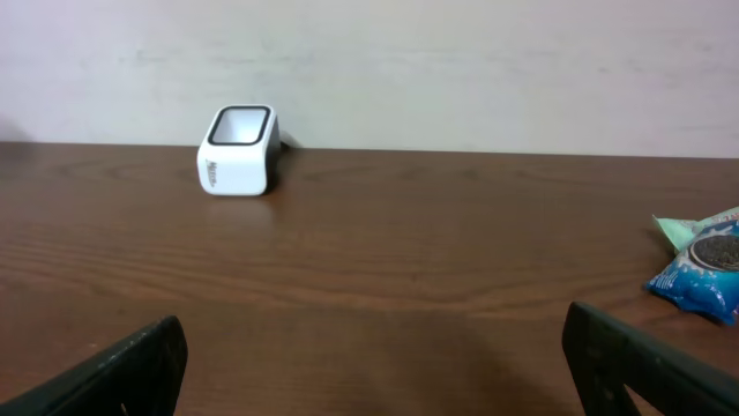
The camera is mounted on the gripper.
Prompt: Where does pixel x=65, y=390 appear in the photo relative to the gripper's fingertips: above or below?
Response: Below.

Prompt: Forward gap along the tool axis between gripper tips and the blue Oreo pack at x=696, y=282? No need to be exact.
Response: 19 centimetres.

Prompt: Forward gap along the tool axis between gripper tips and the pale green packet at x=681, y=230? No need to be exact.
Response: 26 centimetres.

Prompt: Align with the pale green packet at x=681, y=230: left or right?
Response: Right.

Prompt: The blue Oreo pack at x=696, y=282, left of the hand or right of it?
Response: Right.

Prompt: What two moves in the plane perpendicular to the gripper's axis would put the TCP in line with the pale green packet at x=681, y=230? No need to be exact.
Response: 32 centimetres right, 11 centimetres down.

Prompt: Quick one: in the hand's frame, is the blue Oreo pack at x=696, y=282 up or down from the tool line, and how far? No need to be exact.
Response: 12 centimetres down.

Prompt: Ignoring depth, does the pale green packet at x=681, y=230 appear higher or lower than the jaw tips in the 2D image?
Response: Higher.

